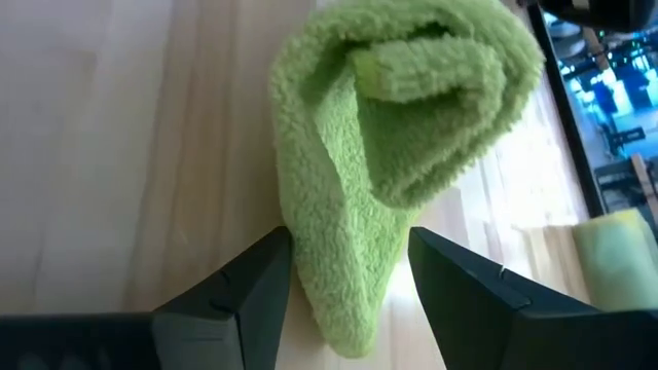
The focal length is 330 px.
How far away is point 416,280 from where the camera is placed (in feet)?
0.330

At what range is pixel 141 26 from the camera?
10.5 cm

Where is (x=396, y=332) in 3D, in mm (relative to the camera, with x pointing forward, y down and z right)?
(158, 70, 32)

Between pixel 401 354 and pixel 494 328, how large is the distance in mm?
106

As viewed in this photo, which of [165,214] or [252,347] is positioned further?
[165,214]

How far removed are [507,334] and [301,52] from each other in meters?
0.079

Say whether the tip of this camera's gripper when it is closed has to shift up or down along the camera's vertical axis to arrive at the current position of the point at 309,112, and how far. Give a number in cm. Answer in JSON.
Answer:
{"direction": "up", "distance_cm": 4.0}

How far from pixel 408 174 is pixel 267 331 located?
0.055 m

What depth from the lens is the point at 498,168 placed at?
0.294 m

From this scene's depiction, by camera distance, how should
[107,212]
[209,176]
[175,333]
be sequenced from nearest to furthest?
[175,333], [107,212], [209,176]

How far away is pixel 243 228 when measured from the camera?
11.5 cm

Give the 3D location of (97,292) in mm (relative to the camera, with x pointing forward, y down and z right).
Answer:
(82, 26, -57)

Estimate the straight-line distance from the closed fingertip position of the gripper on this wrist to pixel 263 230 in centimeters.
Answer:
3.6

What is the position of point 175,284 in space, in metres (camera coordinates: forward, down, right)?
(0.096, 0.028, -0.044)

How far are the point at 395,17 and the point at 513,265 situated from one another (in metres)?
0.245

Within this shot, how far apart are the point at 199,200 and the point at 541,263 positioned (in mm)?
321

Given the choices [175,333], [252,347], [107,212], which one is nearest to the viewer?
[175,333]

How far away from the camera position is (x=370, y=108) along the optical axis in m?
0.094

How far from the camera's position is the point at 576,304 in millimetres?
61

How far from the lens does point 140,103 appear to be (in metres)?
0.100

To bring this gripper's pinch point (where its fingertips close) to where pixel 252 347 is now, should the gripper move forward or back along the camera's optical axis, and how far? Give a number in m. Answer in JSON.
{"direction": "back", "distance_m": 0.043}

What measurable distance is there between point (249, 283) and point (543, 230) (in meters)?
0.358

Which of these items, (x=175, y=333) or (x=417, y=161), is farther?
(x=417, y=161)

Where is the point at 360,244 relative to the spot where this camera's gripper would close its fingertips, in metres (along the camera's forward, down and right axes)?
(0.029, 0.005, 0.003)

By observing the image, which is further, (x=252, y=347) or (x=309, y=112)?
(x=309, y=112)

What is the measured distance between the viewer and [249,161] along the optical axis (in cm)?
12.3

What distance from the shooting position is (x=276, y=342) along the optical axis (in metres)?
0.086
